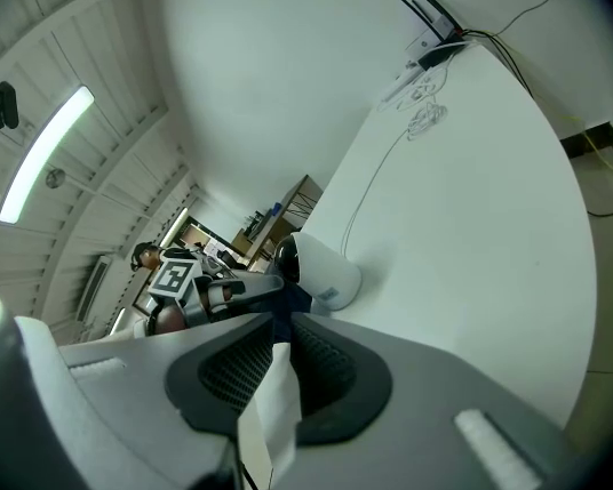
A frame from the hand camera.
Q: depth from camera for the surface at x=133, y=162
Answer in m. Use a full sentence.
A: Along the camera's viewing axis, the surface at x=133, y=162 is 1.60 metres out.
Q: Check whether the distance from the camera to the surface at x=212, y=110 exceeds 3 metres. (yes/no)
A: No
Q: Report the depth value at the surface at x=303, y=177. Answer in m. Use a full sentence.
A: From the lens, the surface at x=303, y=177 is about 1.60 metres away.
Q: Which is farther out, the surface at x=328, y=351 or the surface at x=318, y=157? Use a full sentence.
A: Of the surface at x=328, y=351 and the surface at x=318, y=157, the more remote from the camera is the surface at x=318, y=157.
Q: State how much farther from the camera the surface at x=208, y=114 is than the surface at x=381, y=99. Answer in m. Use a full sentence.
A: With the surface at x=381, y=99 set to zero depth, the surface at x=208, y=114 sits at 0.70 metres.
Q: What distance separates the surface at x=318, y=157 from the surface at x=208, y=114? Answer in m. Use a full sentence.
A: The distance of the surface at x=318, y=157 from the surface at x=208, y=114 is about 1.27 metres.
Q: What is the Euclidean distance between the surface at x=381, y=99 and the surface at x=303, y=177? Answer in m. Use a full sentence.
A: Measured in 3D, the distance from the surface at x=381, y=99 to the surface at x=303, y=177 is 1.04 metres.
